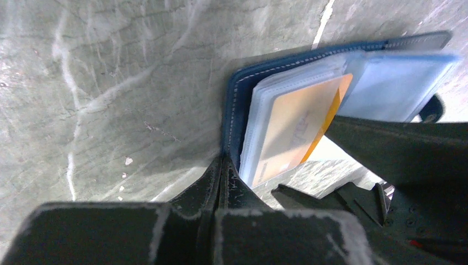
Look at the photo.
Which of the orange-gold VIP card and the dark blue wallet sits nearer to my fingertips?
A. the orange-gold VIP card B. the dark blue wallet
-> A
